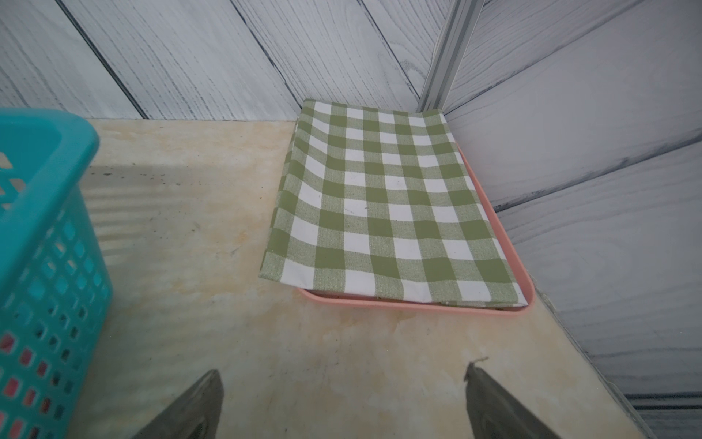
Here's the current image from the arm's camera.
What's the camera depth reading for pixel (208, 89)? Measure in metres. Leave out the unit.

0.318

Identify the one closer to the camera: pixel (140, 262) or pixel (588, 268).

pixel (140, 262)

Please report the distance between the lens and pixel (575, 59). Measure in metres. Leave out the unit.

0.241

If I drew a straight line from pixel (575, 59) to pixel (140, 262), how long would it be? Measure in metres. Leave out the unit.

0.428

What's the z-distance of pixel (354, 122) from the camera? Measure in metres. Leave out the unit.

0.350

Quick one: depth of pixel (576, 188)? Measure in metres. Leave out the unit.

0.251

